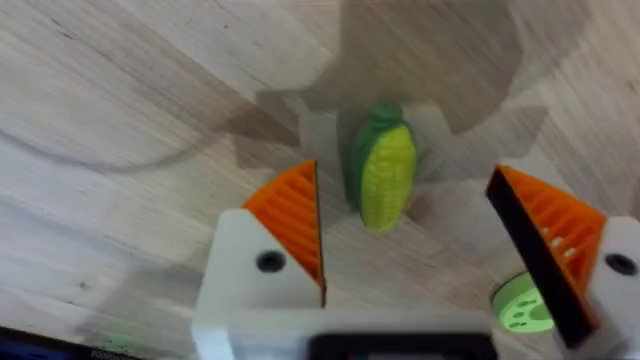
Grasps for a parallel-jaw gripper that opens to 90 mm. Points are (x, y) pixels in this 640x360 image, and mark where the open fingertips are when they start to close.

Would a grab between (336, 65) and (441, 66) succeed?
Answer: No

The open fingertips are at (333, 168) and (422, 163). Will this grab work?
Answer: Yes

